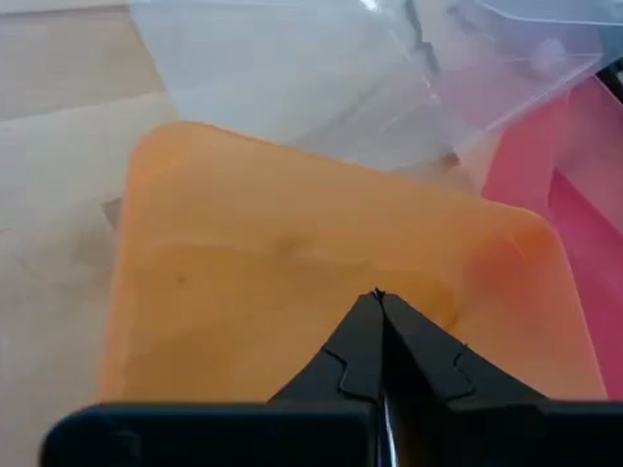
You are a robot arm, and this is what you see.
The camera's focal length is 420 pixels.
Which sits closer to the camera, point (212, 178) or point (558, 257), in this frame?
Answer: Looking at point (212, 178) and point (558, 257), what sits nearer the lens is point (212, 178).
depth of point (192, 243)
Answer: Seen from the camera, point (192, 243) lies at a depth of 177 millimetres.
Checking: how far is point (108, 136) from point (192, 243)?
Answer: Point (108, 136) and point (192, 243) sit about 59 millimetres from each other.
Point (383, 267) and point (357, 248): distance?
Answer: Point (357, 248) lies at a distance from point (383, 267) of about 23 millimetres.
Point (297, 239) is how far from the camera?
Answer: The image puts point (297, 239) at a depth of 184 millimetres.
